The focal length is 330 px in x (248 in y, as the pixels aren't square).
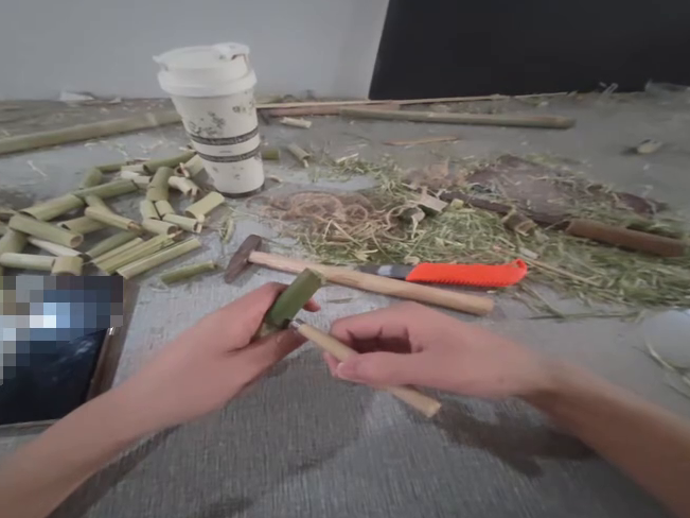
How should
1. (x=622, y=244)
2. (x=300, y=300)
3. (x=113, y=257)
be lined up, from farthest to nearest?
(x=622, y=244), (x=113, y=257), (x=300, y=300)

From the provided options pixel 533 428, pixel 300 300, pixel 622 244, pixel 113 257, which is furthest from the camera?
pixel 622 244

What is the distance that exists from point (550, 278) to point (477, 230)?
102 mm

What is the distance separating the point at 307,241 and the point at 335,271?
0.07 meters

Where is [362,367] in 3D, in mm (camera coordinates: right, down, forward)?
(9, 81, 183)

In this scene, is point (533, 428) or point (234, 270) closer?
point (533, 428)

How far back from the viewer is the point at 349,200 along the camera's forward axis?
43.0cm

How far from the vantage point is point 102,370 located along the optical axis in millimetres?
246

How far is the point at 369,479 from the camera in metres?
0.21

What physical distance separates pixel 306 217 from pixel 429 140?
1.039ft

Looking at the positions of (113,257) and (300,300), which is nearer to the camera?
(300,300)

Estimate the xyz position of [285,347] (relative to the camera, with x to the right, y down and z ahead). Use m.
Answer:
(-0.041, 0.079, 0.218)

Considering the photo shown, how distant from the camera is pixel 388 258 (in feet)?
1.19

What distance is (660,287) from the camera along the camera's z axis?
1.224ft

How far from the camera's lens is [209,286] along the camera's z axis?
1.059ft

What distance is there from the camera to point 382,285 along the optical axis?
1.072 ft

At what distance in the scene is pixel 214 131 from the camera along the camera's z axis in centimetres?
33.5

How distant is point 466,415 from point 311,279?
18.3 cm

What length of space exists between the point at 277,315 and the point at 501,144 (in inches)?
21.89

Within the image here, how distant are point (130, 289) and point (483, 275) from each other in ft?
1.16

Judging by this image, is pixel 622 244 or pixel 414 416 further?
pixel 622 244

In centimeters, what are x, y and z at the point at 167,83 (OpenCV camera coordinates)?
(-15.8, -20.5, 29.7)

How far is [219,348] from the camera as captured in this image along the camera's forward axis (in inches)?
7.58
